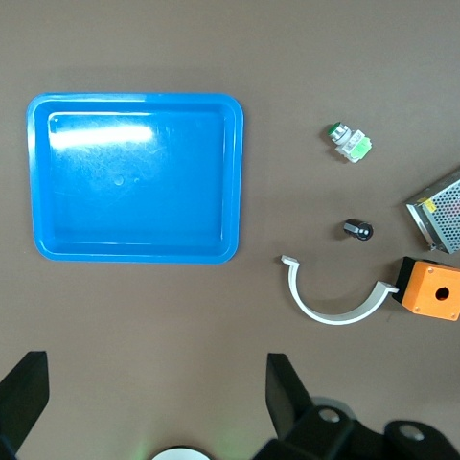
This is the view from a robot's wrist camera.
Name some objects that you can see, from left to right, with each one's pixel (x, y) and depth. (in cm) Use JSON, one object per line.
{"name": "blue plastic tray", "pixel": [114, 177], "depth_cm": 60.8}
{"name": "black cylindrical part", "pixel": [361, 230], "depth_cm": 56.6}
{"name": "white curved handle", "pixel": [380, 290], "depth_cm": 61.9}

